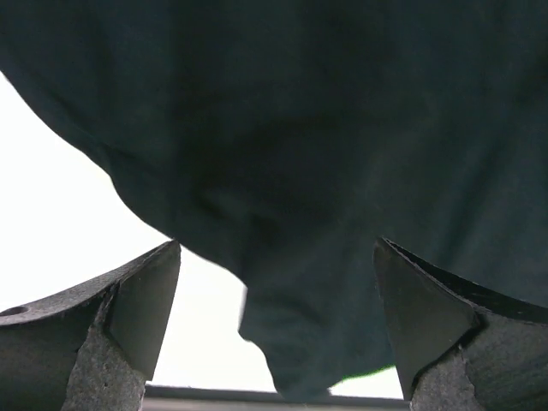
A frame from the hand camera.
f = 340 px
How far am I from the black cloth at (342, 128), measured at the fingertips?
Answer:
6.3cm
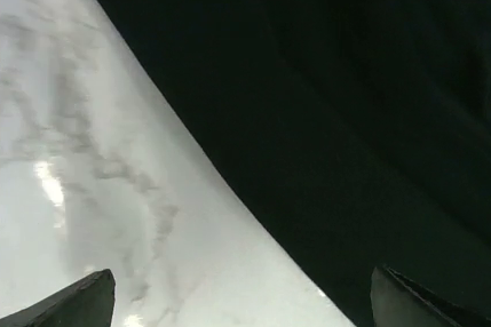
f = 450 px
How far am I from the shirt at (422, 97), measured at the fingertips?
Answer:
11.9cm
